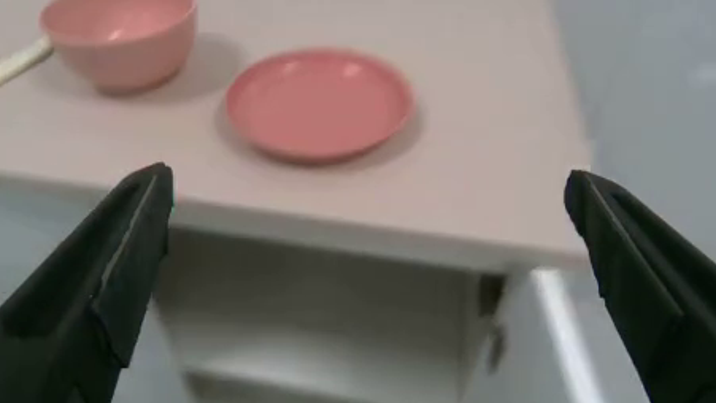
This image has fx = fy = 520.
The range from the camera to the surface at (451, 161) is 44.1 centimeters.
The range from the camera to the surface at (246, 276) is 79.7 centimeters.
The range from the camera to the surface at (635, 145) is 102.2 centimeters.
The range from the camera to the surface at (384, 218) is 39.6 centimeters.
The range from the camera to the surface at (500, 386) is 47.7 centimeters.
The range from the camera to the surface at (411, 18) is 63.2 centimeters.
